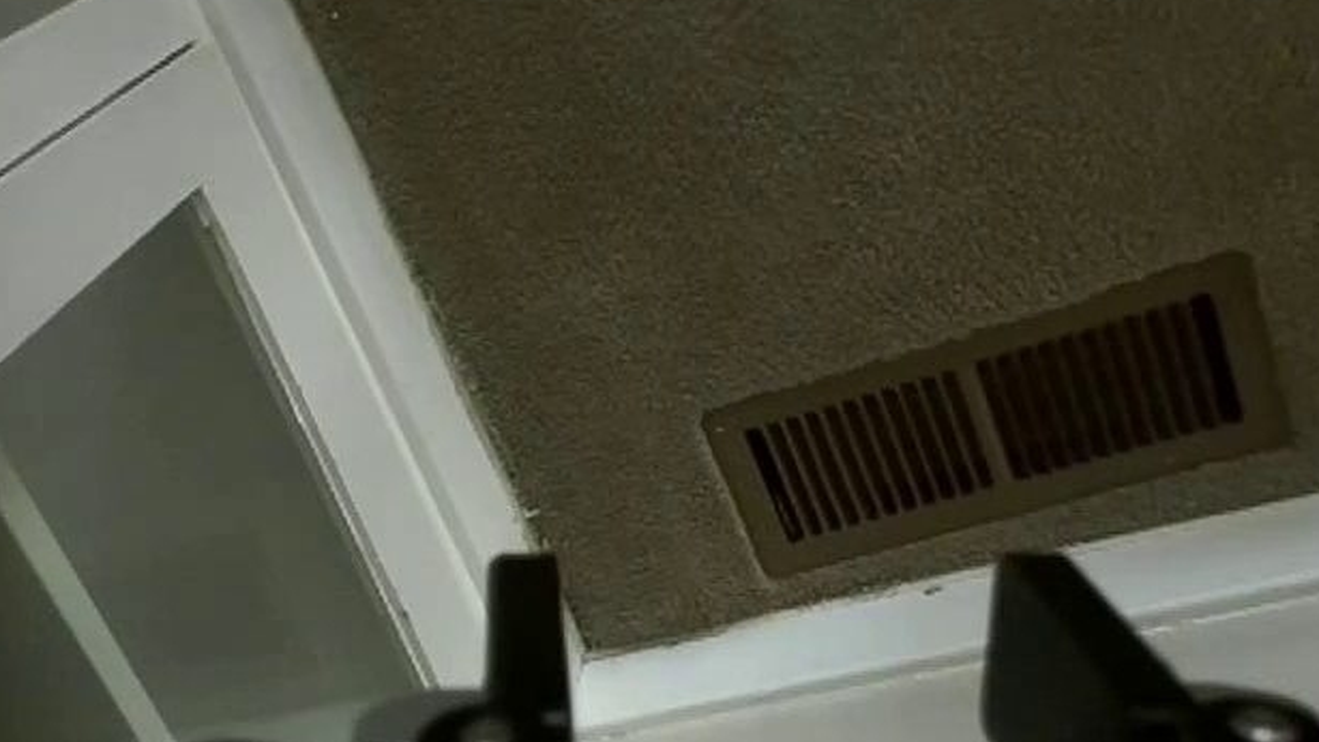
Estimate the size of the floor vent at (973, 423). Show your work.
Physical span ≈ 32.9 cm
Opposite edges: (730, 488), (1267, 346)
Span in the image = sqrt((1267 - 730)^2 + (488 - 346)^2) = 555 px
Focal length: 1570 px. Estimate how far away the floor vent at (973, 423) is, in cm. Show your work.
Distance = focal length * physical span / span in the image = 1570 * 32.9 / 555 = 93.1 cm
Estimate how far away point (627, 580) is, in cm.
108.3
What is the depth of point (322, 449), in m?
0.923
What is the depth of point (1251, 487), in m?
0.963
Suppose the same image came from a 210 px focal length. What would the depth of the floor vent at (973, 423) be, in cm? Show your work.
Distance = focal length * physical span / span in the image = 210 * 32.9 / 555 = 12.4 cm
